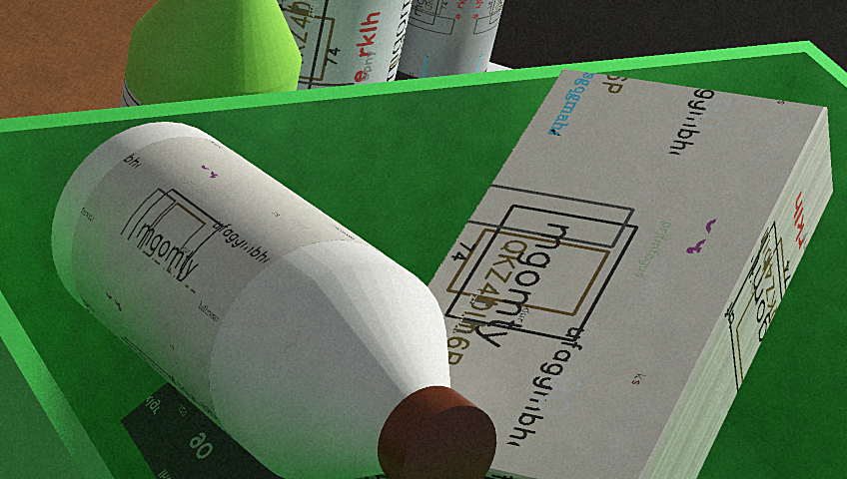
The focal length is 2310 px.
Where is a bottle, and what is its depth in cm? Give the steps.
Position in the image: (265, 311)
Edges: (203, 411), (356, 235)
Apparent size = √((356 − 203)² + (411 − 235)²) = 233 px
Actual size ≈ 6.8 cm
Depth = focal length × actual size ÷ apparent size = 2310 × 6.8 ÷ 233 = 67.4 cm
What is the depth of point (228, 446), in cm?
76.0
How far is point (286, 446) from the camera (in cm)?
64.2
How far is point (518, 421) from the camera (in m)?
0.686
